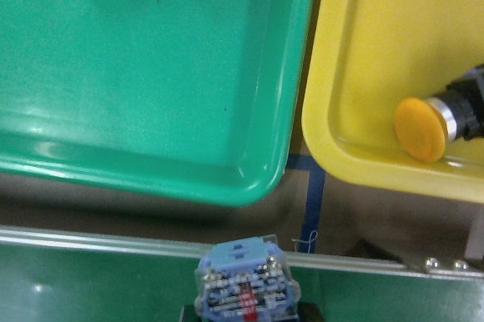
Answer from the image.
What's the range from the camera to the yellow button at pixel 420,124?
215 millimeters.
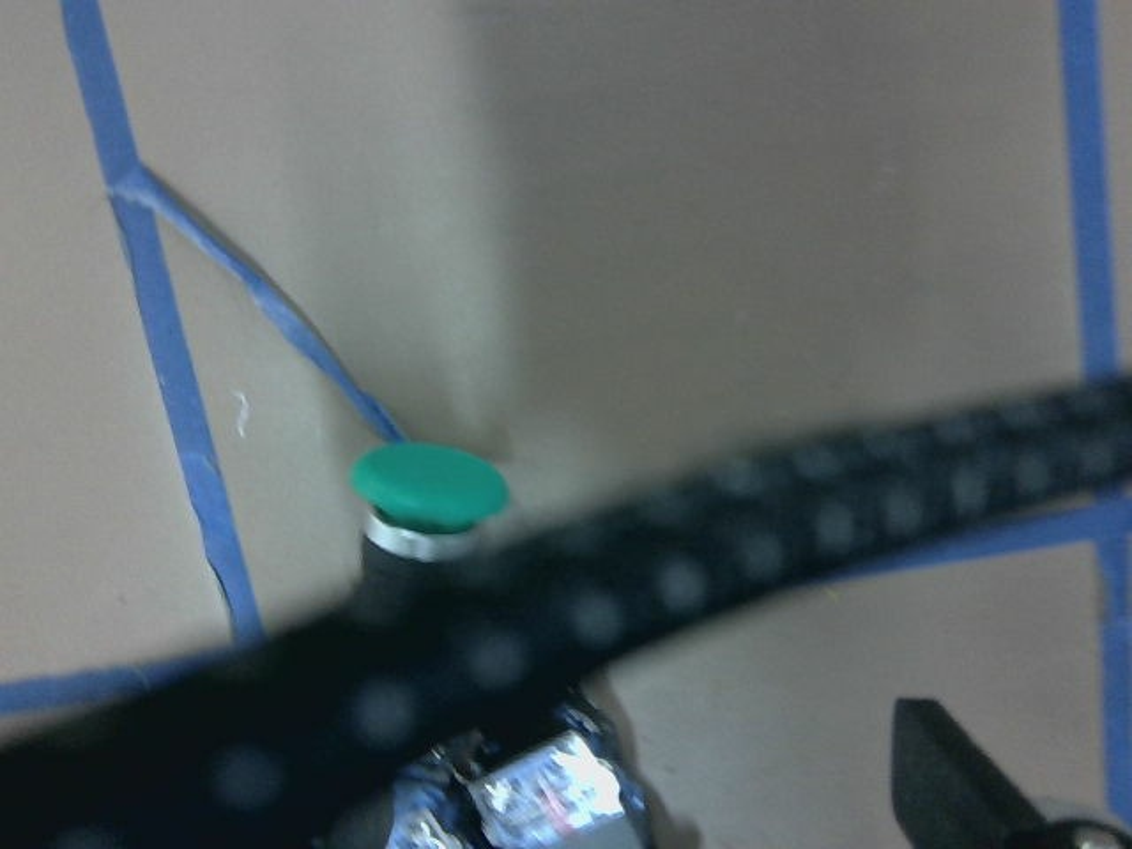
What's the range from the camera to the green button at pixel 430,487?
193 millimeters.
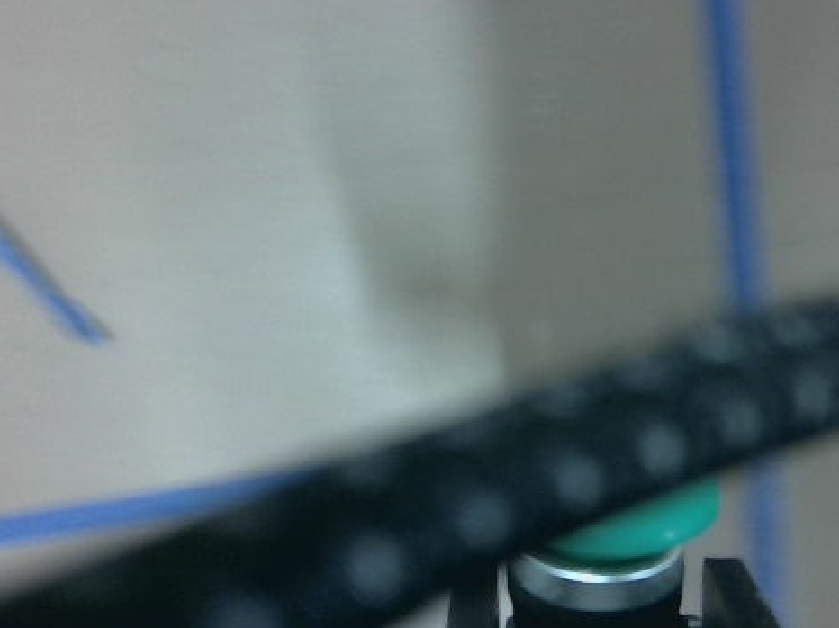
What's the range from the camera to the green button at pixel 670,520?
124 millimeters.
